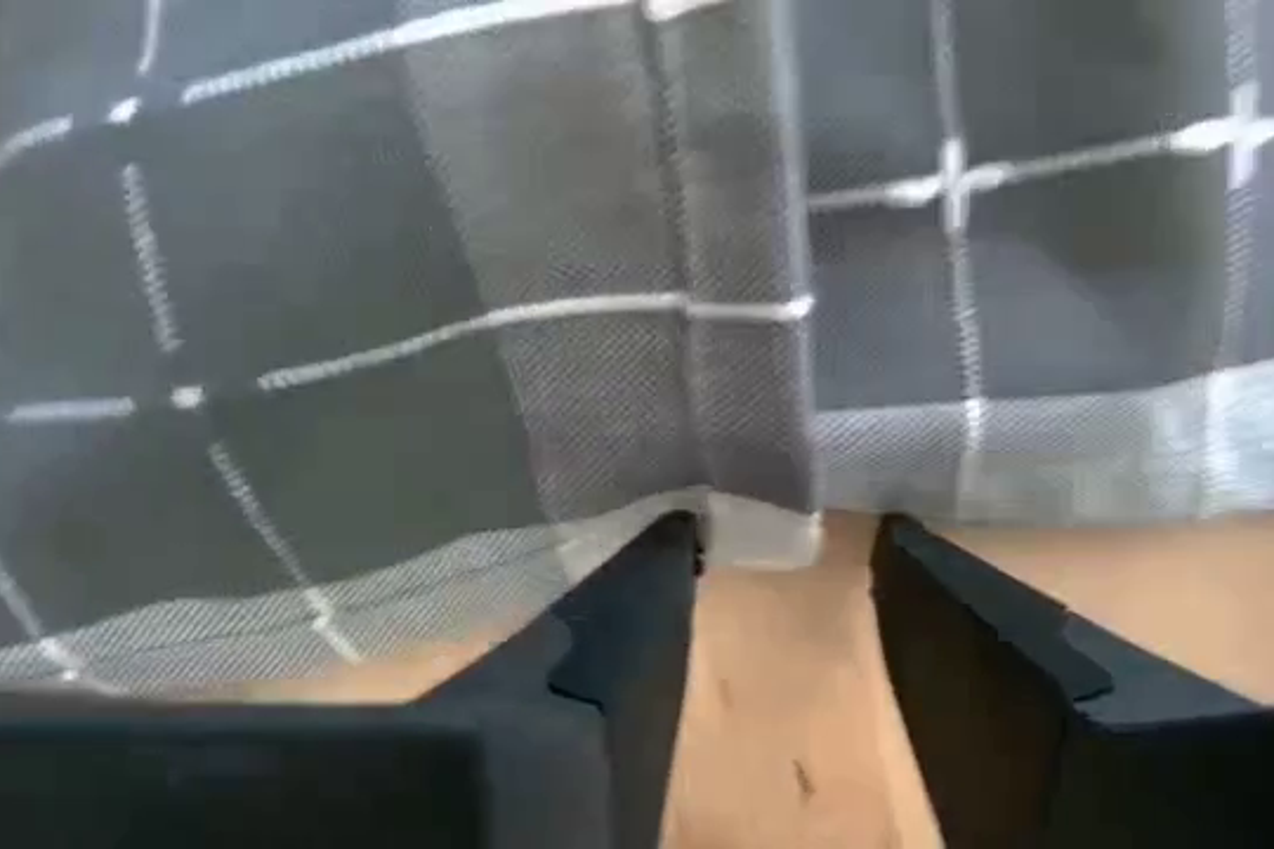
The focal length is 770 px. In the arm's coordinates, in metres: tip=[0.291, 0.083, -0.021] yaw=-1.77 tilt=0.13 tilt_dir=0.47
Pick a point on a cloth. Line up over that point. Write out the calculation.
Cloth: at (475, 281)
Where the gripper would land: (807, 555)
Offset right in the picture ≈ -0.044 m
Offset up in the picture ≈ 0.038 m
Picture right, in the arm's axes = (cos(yaw), sin(yaw)) = (cos(-1.77), sin(-1.77)) = (-0.198, -0.980)
Picture up, in the arm's axes = (-sin(yaw), cos(yaw)) = (0.980, -0.198)
Move = offset right * picture right + offset up * picture up = -0.044 * (-0.198, -0.980) + 0.038 * (0.980, -0.198) = (0.046, 0.036) m
Goal = tip + move = (0.291, 0.083) + (0.046, 0.036) = (0.337, 0.119) m
Length of the move = sqrt(0.046^2 + 0.036^2) = 0.058 m
Lined up before moving (within 0.02 m)? 0.058 >= 0.02, so no
